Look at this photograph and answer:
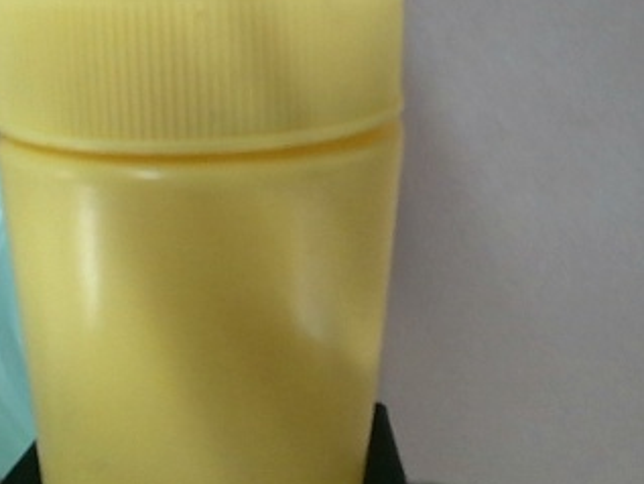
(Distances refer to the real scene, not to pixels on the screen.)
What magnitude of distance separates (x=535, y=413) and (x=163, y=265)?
300 millimetres

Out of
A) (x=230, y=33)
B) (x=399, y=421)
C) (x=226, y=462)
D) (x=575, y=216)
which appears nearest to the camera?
(x=230, y=33)

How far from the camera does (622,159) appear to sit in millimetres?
326

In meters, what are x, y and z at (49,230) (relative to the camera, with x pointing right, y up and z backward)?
(-0.032, 0.001, -0.090)

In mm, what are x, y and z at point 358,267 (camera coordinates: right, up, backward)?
(5, -3, -101)

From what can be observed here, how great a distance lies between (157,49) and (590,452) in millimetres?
329

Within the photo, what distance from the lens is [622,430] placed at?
1.166ft

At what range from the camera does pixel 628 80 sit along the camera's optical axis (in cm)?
31.8

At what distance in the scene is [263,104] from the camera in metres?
0.083

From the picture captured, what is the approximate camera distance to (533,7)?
1.032 ft

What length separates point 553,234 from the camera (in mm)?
337

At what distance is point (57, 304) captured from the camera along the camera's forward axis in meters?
0.095

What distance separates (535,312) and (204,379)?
0.894ft

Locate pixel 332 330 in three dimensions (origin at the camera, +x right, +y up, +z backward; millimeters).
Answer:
(1, -11, -100)

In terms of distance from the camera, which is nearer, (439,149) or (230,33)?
(230,33)

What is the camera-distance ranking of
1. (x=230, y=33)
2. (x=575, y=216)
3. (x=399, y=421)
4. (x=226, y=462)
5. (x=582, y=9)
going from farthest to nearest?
(x=399, y=421)
(x=575, y=216)
(x=582, y=9)
(x=226, y=462)
(x=230, y=33)

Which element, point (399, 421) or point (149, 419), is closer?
point (149, 419)

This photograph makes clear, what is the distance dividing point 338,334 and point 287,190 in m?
0.023

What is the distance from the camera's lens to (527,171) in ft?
1.087

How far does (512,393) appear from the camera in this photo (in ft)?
1.169

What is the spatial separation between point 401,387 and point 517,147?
0.118 metres

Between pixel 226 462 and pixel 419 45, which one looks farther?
pixel 419 45
